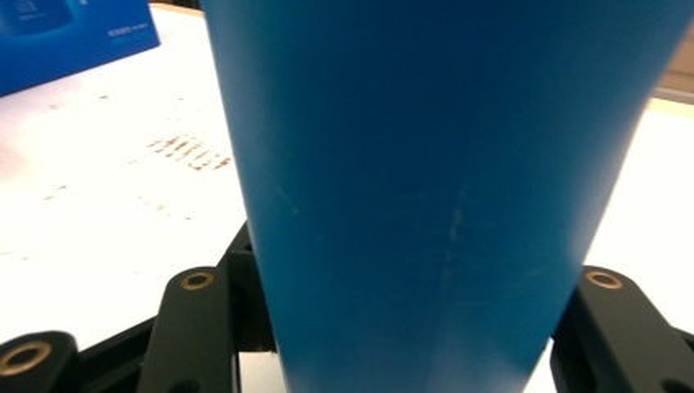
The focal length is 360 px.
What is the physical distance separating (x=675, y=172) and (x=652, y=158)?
0.019m

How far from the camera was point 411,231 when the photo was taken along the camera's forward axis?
4.3 centimetres

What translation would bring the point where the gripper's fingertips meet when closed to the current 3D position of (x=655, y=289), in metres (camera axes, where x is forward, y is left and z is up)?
(0.062, -0.144, -0.040)

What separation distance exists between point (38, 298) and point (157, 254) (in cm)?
5.4

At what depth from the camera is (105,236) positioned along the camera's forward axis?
0.663 feet

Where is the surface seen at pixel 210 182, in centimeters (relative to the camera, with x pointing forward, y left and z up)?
(23.9, 9.2, 0.9)

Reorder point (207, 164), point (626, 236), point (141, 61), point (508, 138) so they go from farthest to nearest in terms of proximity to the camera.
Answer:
point (141, 61) > point (207, 164) > point (626, 236) > point (508, 138)

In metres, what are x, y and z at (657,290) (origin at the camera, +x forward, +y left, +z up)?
(0.174, -0.153, -0.047)

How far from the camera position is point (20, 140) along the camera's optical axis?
281mm

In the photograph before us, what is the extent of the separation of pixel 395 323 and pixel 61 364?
52mm

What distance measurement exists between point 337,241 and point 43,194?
27.0 centimetres

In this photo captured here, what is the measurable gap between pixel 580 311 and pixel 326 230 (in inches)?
2.10

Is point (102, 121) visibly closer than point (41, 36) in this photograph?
Yes

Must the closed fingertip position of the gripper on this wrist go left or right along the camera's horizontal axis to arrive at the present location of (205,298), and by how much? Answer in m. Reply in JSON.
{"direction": "left", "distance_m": 0.036}

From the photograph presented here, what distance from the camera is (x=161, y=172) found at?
24.8cm

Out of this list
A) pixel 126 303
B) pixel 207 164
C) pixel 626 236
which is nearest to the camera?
pixel 126 303

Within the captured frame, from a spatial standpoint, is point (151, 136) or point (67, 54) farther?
point (67, 54)

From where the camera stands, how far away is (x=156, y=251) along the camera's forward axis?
0.194m

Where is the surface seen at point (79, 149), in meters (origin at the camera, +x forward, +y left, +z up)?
(0.270, 0.204, 0.035)

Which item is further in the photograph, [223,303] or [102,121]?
[102,121]

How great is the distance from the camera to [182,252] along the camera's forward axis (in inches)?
7.60

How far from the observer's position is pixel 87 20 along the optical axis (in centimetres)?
37.5

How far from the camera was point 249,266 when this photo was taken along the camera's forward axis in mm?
82

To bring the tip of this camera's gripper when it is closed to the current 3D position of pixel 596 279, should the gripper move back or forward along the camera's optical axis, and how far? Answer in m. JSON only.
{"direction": "back", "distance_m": 0.038}

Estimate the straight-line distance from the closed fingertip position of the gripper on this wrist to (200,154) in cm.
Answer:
19.7

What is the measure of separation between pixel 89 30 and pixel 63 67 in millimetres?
49

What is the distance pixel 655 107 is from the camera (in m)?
0.326
